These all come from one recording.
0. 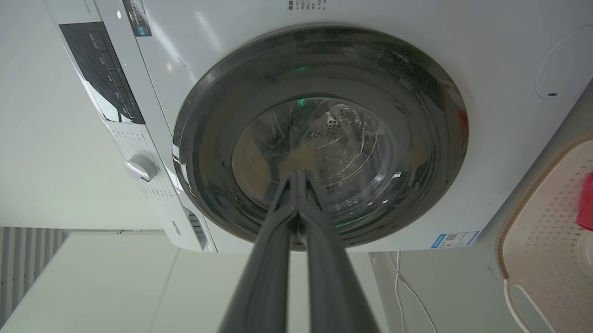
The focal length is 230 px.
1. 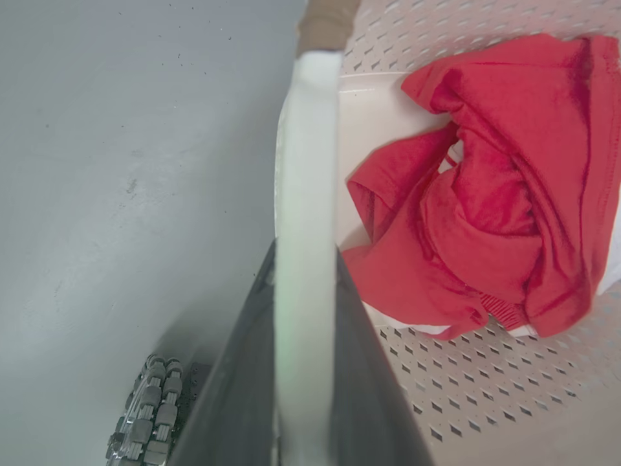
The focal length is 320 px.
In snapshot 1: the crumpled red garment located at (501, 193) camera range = 24.2 centimetres
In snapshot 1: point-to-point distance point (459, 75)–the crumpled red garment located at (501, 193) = 9.5 centimetres
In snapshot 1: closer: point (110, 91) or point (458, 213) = point (458, 213)
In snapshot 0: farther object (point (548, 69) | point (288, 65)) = point (548, 69)
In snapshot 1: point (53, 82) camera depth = 36.8 centimetres
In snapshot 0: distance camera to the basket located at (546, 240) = 39.5 centimetres
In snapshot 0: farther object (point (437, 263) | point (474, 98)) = point (437, 263)
